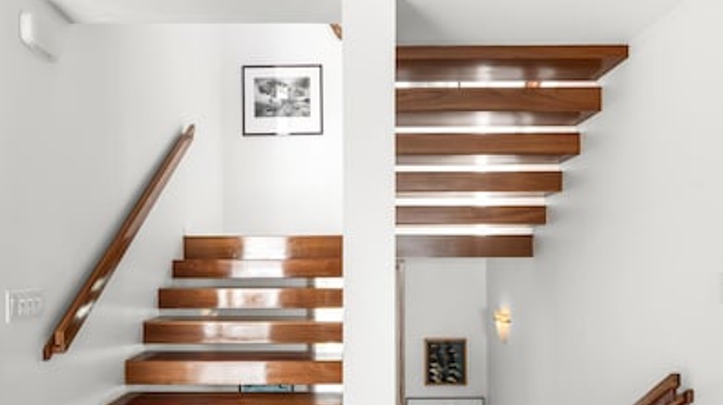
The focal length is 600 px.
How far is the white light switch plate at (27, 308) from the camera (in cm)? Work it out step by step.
Endpoints: (5, 306), (44, 306)
Physical size ~ 14.1 cm
Size in pixels = 44 - 5 = 39 px
Distance from the camera = focal length * physical size / size in pixels = 600 * 14.1 / 39 = 216.9 cm
